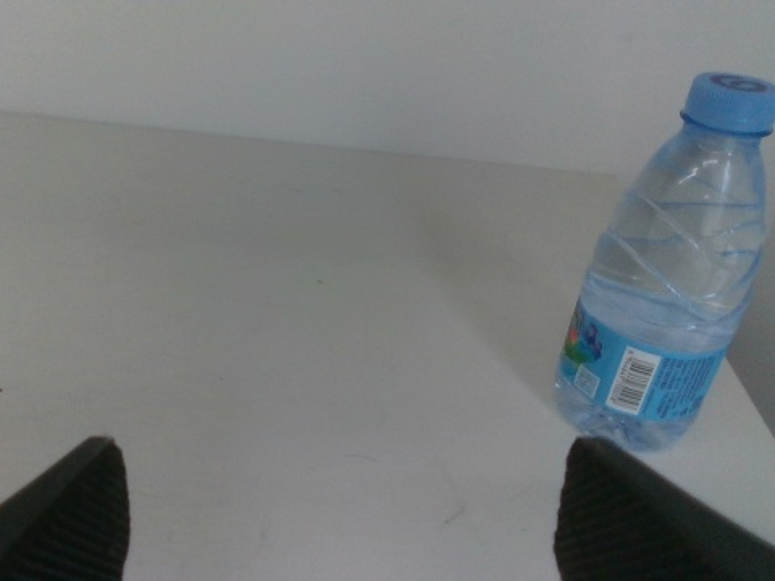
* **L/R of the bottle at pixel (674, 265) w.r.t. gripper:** Right.
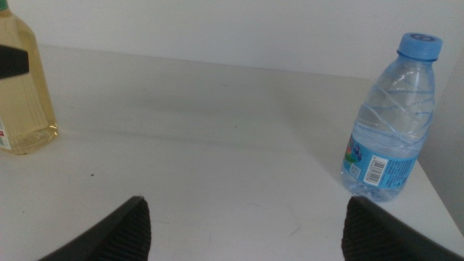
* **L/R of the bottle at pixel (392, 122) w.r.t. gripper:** Right.
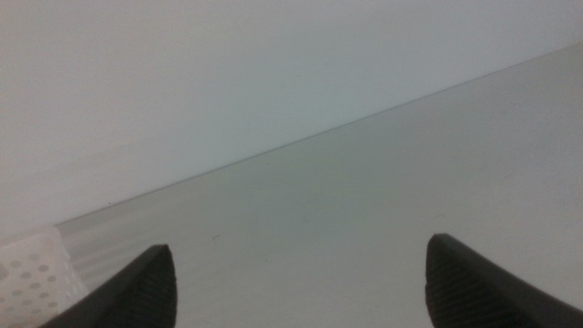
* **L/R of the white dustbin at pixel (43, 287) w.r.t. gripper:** Left.
